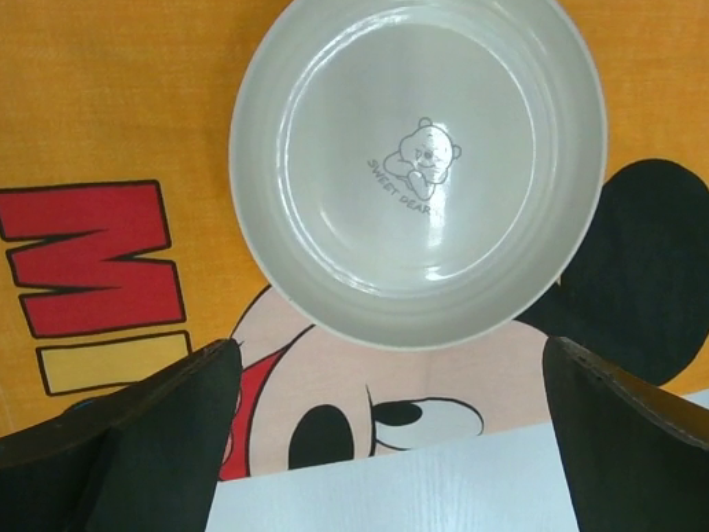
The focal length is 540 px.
[INFO] the surface at <547, 499>–the surface at <6, 35> distance: 42.5 centimeters.
[INFO] nearer item, the surface at <95, 360> vs the surface at <473, 404>: The surface at <95, 360>.
[INFO] the surface at <6, 35>-to-surface at <656, 233> depth gap: 9.6 centimeters.
[INFO] the surface at <547, 499> vs the surface at <667, 109> depth delta: 7.2 centimeters.
